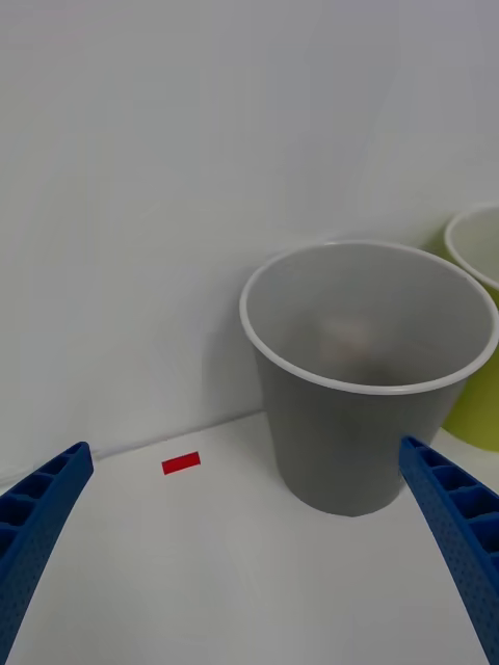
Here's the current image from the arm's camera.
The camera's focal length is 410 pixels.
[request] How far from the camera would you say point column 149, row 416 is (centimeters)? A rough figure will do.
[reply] 50 centimeters.
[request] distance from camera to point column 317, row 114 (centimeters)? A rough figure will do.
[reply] 35 centimeters.
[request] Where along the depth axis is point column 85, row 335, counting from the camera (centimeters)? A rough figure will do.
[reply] 40 centimeters.
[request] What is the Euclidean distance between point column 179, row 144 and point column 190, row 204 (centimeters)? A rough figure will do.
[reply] 5 centimeters.
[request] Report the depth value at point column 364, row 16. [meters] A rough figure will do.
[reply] 0.33 meters.
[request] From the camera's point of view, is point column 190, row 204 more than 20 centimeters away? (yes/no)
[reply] Yes.
